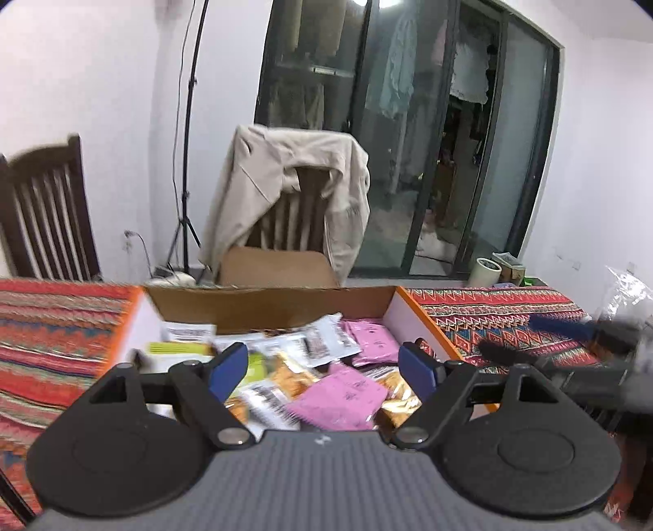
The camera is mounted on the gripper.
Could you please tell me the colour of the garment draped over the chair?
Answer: Beige or cream
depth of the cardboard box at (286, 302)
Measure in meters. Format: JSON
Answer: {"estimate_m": 0.360}
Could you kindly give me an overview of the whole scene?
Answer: An open box full of small, colourful packets sits on a table with a patterned cloth, with a dark gripper in the foreground. Behind the table are wooden chairs, one with a light garment draped over it, and a black stand against a white wall. Further back, dark-framed glass doors reveal hanging clothes.
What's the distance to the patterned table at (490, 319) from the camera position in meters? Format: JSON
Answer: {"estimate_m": 0.480}
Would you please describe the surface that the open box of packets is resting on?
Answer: The box is on a table covered with a patterned, mostly red cloth.
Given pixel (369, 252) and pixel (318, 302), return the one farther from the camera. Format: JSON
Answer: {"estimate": "pixel (369, 252)"}
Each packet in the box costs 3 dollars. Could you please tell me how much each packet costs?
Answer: 3 dollars
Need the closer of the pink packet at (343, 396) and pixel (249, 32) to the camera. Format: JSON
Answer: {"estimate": "pink packet at (343, 396)"}
